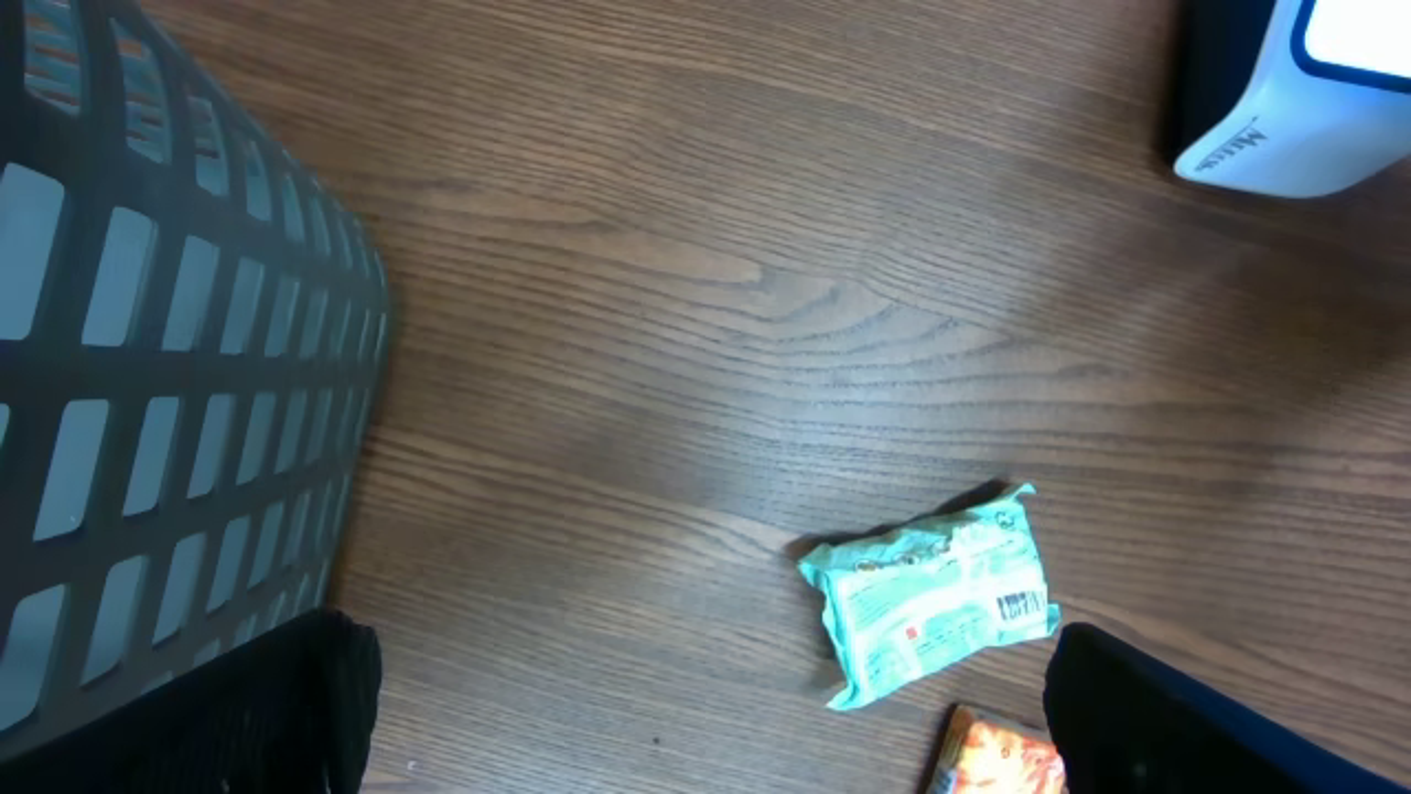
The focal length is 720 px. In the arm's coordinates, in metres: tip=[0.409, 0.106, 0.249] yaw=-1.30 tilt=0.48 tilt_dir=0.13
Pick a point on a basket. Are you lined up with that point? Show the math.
Basket: at (153, 378)
Spot straight below the gripper: (665, 477)
Offset right in the image ≈ -0.112 m
Offset up in the image ≈ 0.037 m
Image right, in the arm's axes = (cos(yaw), sin(yaw)) = (cos(-1.30), sin(-1.30)) = (0.267, -0.964)
Image up, in the arm's axes = (-sin(yaw), cos(yaw)) = (0.964, 0.267)
Move = offset right · image right + offset up · image up = -0.112 · (0.267, -0.964) + 0.037 · (0.964, 0.267) = (0.006, 0.118) m
New position = tip + move = (0.409, 0.106) + (0.006, 0.118) = (0.415, 0.224) m
Distance to move = √(0.006² + 0.118²) = 0.118 m
Lined up (within 0.02 m)? 0.118 ≥ 0.02, so no
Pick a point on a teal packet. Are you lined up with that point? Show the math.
Teal packet: at (927, 596)
Spot straight below the gripper: (665, 477)
Offset right in the image ≈ 0.121 m
Offset up in the image ≈ -0.052 m
Image right, in the arm's axes = (cos(yaw), sin(yaw)) = (cos(-1.30), sin(-1.30)) = (0.267, -0.964)
Image up, in the arm's axes = (-sin(yaw), cos(yaw)) = (0.964, 0.267)
Move = offset right · image right + offset up · image up = 0.121 · (0.267, -0.964) + (-0.052) · (0.964, 0.267) = (-0.018, -0.131) m
New position = tip + move = (0.409, 0.106) + (-0.018, -0.131) = (0.391, -0.025) m
Distance to move = √((-0.018)² + (-0.131)²) = 0.132 m
Lined up (within 0.02 m)? 0.132 ≥ 0.02, so no
